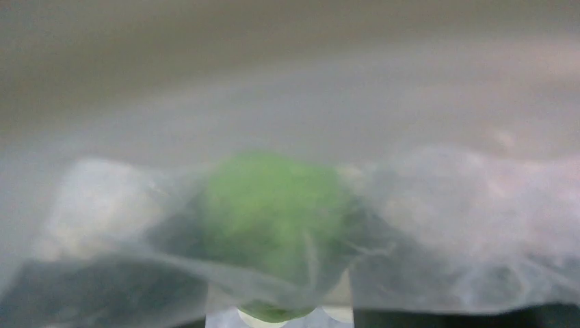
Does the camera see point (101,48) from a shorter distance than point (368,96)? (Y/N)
Y.
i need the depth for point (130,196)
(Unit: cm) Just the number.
13.8
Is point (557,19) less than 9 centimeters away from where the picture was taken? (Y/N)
N.
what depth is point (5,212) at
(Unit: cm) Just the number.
13.0
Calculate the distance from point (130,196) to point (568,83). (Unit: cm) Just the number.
24.1
